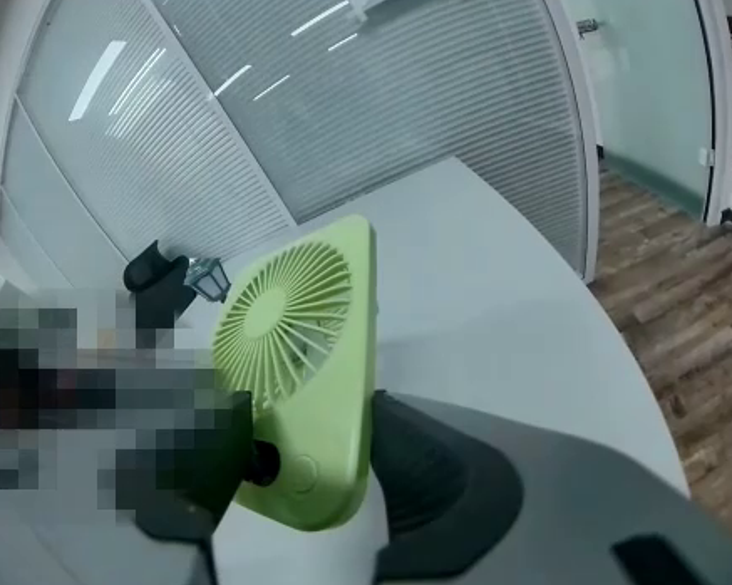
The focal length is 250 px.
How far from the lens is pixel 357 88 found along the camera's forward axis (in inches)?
24.27

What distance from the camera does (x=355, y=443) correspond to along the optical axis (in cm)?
8.5

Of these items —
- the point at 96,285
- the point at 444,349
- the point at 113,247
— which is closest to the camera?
the point at 444,349

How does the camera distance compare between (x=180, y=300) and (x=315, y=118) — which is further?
(x=180, y=300)

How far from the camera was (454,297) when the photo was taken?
0.330 m

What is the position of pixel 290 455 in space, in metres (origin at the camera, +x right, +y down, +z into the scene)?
(-0.027, 0.065, 0.089)

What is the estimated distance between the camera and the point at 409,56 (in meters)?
0.558

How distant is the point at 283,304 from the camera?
124mm

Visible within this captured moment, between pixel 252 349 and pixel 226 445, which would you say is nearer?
pixel 226 445

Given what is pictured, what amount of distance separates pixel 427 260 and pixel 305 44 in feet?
2.364

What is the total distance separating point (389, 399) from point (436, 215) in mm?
470

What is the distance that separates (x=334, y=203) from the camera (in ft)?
2.802

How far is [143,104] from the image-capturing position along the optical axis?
566 millimetres

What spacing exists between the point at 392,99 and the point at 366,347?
2.622 ft

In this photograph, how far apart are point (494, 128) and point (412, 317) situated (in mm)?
714

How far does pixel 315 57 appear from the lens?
1.824 feet

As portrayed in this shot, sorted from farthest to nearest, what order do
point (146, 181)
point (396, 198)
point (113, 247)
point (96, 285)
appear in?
point (96, 285), point (113, 247), point (146, 181), point (396, 198)

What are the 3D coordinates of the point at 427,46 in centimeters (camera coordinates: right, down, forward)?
(21.3, -67.6, 53.7)

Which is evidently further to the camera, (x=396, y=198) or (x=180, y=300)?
(x=180, y=300)

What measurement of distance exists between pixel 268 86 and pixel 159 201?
0.701 meters

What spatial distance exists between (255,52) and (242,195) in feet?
1.635

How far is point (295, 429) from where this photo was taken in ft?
0.309

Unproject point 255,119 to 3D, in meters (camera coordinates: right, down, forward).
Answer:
(-0.341, -0.568, 0.664)
